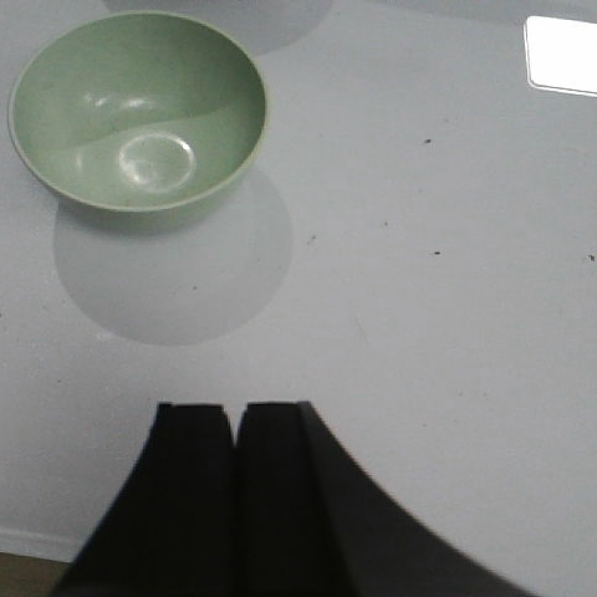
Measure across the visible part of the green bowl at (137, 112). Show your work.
True span ~ 13.5 cm
Opposite edges: (9, 112), (265, 112)
Span in the image = 265 - 9 = 256 px
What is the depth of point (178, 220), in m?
0.326
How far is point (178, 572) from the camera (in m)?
0.070
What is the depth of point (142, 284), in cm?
33.8
